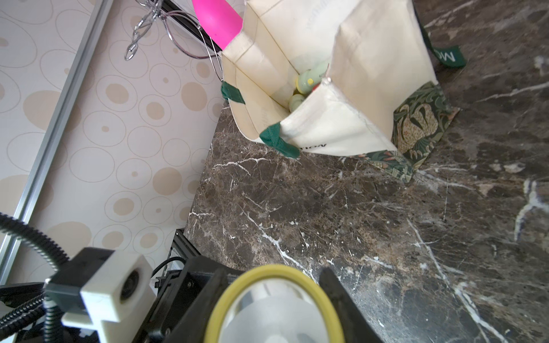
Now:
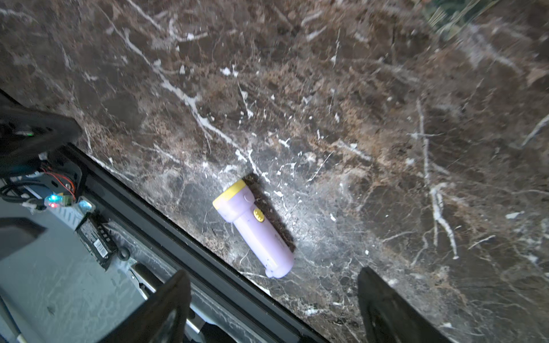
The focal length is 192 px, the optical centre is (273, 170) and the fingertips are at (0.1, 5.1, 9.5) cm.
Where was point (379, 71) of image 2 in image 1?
[374, 206]
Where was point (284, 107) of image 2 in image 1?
[325, 237]
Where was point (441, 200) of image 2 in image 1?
[471, 300]
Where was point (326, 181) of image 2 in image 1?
[365, 289]
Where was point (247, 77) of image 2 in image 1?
[302, 224]
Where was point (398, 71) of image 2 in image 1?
[386, 204]
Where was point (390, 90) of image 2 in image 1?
[386, 216]
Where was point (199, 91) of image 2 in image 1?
[280, 236]
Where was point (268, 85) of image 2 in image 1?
[314, 226]
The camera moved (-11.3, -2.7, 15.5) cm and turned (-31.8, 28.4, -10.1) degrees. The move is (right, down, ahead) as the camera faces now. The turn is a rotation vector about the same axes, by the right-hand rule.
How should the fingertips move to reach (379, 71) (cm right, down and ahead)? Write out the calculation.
In image 1: (374, 206)
Lens distortion: small
Without the rotation = (374, 206) rotated by (31.8, -28.4, 10.1) degrees = (273, 104)
Parallax in x = 273 - 379 = -106 px
Pixels from centre = 273 - 273 = 0 px
Depth = (focal length * move right - pixels from centre * move ahead) / parallax = (192 * (-11.3) - 0 * 15.5) / (-106) = (-2169.6 - 0) / (-106) = -2169.6 / (-106) = 20.5 cm
Right of the camera ~ 11.3 cm
Down from the camera ~ -9.9 cm
From the fingertips = (right, down, depth) - fingertips = (11.3, -9.9, 20.5) - (0.1, 5.1, 9.5) = (11.2, -15.0, 11.0) cm
Would closing now pinch that exact spot? no
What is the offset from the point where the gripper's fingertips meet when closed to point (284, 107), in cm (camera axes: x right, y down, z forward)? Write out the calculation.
In image 1: (325, 237)
Lens distortion: small
Without the rotation = (325, 237) rotated by (31.8, -28.4, 10.1) degrees = (223, 125)
Parallax in x = 223 - 284 = -61 px
Pixels from centre = 223 - 273 = -50 px
Depth = (focal length * move right - pixels from centre * move ahead) / parallax = (192 * (-11.3) - (-50) * 15.5) / (-61) = (-2169.6 - (-775)) / (-61) = -1394.6 / (-61) = 22.9 cm
Right of the camera ~ 1.4 cm
Down from the camera ~ -7.1 cm
From the fingertips = (right, down, depth) - fingertips = (1.4, -7.1, 22.9) - (0.1, 5.1, 9.5) = (1.3, -12.2, 13.4) cm
Would closing now pinch that exact spot? no
